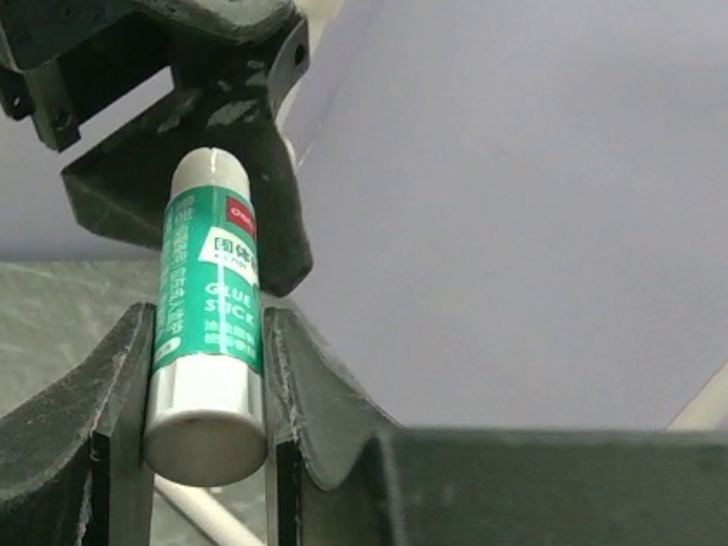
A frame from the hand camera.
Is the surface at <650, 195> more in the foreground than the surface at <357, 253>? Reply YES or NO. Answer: YES.
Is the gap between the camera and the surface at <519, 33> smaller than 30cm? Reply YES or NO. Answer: NO.
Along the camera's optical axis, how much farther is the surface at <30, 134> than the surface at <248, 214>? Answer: 56cm.
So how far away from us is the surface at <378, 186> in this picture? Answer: 93cm.
